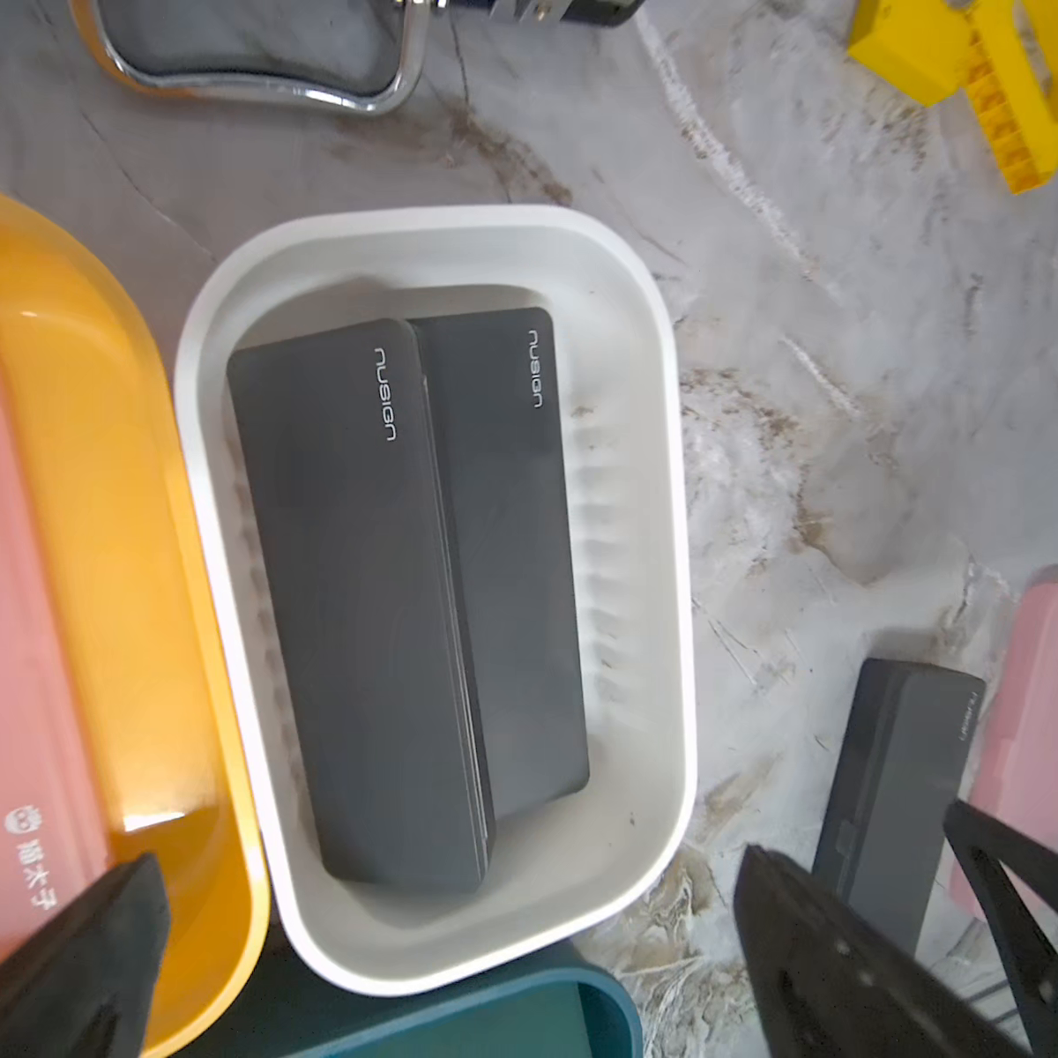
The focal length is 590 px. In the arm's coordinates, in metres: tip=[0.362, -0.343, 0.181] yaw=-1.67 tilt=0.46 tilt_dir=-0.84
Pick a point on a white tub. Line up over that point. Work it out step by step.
White tub: pixel (322, 273)
Spot straight below the gripper: (340, 654)
Offset right in the image ≈ -0.004 m
Offset up in the image ≈ 0.119 m
Image right, in the arm's axes = (cos(yaw), sin(yaw)) = (cos(-1.67), sin(-1.67)) = (-0.099, -0.995)
Image up, in the arm's axes = (-sin(yaw), cos(yaw)) = (0.995, -0.099)
Move = offset right * image right + offset up * image up = -0.004 * (-0.099, -0.995) + 0.119 * (0.995, -0.099) = (0.119, -0.008) m
Target = tip + move = (0.362, -0.343) + (0.119, -0.008) = (0.481, -0.351) m
Distance to move = sqrt(0.119^2 + (-0.008)^2) = 0.119 m
Lined up to begin with (within 0.02 m)? 0.119 >= 0.02, so no
